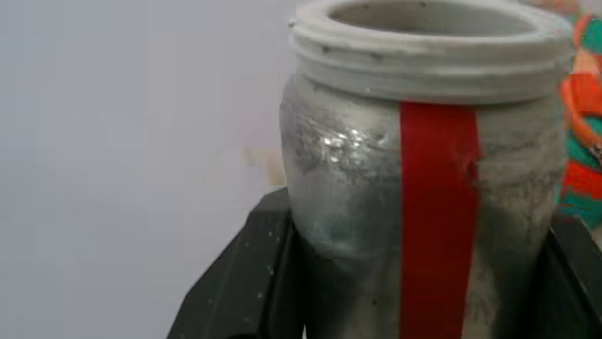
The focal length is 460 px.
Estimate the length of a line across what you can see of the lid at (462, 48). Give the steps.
Real size ≈ 3.8 cm
Endpoints: (293, 41), (572, 53)
Size in pixels = √((572 - 293)² + (53 - 41)²) = 279 px
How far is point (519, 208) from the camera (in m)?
0.063
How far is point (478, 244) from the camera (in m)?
0.063
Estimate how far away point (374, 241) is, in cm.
6.3
